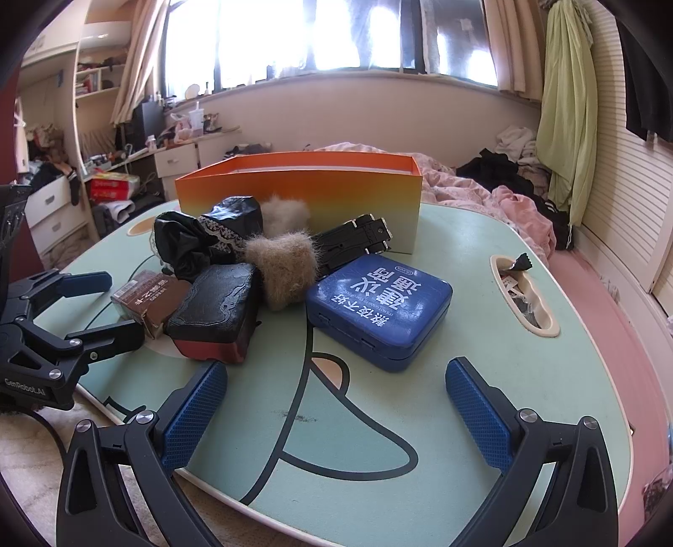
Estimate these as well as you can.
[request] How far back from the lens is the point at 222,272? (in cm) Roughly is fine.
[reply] Around 15 cm.
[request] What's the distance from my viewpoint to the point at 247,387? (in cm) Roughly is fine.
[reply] Maybe 12 cm.
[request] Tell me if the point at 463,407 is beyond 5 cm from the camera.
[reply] yes
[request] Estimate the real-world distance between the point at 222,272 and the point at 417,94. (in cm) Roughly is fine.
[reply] Around 149 cm.
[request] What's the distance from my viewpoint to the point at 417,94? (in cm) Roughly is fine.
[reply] About 104 cm from the camera.
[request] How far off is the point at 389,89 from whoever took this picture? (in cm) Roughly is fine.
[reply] Maybe 106 cm.
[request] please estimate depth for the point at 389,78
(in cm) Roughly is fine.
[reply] Maybe 102 cm.
